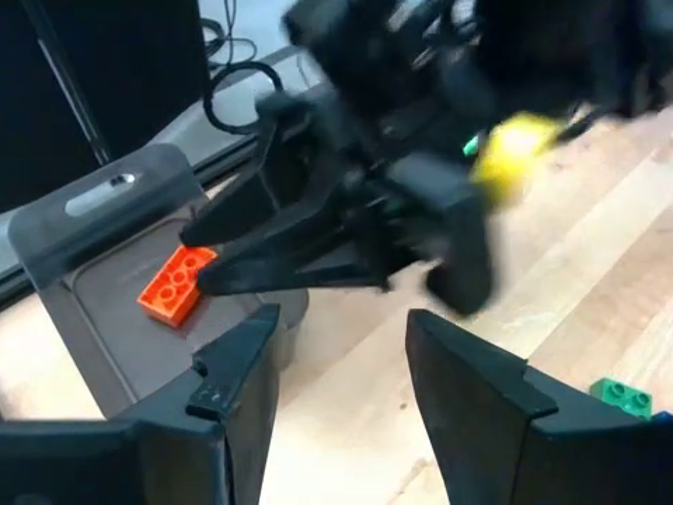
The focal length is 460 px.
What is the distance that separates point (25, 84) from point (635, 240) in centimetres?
139.5

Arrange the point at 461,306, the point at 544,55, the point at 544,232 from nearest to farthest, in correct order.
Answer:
the point at 461,306 < the point at 544,55 < the point at 544,232

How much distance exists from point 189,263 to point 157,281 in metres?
0.029

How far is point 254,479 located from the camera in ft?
0.260

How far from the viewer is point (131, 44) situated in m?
1.331

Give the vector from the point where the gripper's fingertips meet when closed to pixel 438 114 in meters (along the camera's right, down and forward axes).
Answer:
(0.039, -0.077, 0.080)

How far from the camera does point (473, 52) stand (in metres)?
0.196

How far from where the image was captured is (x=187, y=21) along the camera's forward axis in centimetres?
147.9

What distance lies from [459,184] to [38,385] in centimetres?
34.5

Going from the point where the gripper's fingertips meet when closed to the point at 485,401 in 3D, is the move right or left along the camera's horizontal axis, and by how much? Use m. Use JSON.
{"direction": "right", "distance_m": 0.021}

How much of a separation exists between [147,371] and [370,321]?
17.9 cm

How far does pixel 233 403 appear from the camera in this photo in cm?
6.4

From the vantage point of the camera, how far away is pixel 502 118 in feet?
0.666

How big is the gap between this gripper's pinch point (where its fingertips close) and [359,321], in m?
0.264

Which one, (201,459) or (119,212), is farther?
(119,212)

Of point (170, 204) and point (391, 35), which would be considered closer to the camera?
point (391, 35)

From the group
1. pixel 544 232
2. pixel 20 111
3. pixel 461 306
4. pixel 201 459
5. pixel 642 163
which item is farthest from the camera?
pixel 20 111

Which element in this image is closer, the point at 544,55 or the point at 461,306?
the point at 461,306

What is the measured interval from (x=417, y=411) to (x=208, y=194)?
271 millimetres

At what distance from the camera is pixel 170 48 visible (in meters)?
1.471

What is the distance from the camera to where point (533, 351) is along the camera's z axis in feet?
1.203

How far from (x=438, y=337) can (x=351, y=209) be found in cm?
9.6

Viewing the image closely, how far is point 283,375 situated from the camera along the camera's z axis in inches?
13.47

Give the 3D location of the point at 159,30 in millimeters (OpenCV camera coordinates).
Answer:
(-563, -704, 1400)

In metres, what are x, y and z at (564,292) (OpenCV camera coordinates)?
(0.193, 0.034, 0.400)

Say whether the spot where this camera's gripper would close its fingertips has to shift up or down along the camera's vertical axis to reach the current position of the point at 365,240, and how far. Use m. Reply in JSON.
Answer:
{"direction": "up", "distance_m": 0.025}

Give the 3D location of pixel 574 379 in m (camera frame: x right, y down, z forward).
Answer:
(0.179, 0.096, 0.355)
